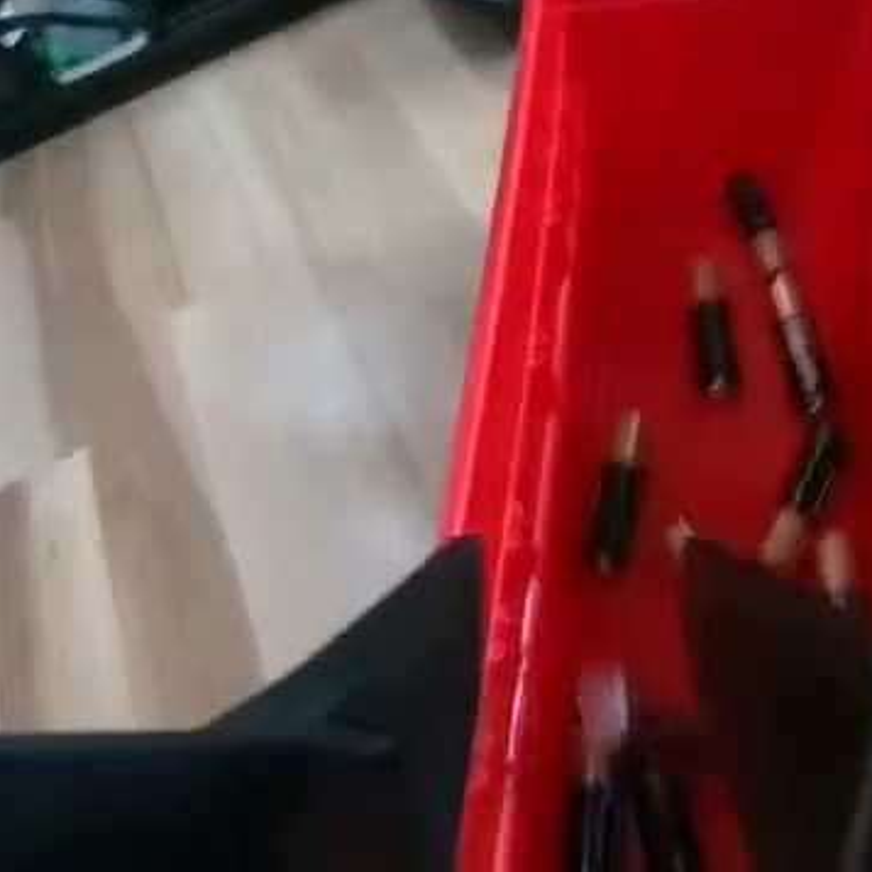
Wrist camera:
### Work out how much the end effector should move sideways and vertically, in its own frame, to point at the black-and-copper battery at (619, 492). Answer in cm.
Right by 1.9 cm and down by 4.5 cm

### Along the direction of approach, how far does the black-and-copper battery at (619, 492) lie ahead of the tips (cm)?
12.1 cm

